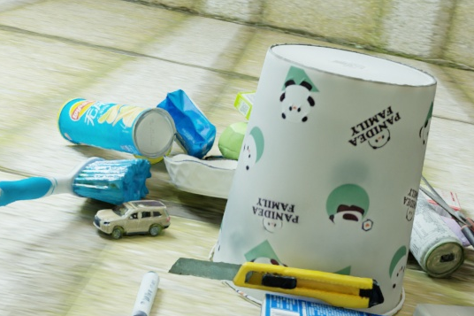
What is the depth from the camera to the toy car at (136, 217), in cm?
95.9
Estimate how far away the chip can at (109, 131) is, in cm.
116.3
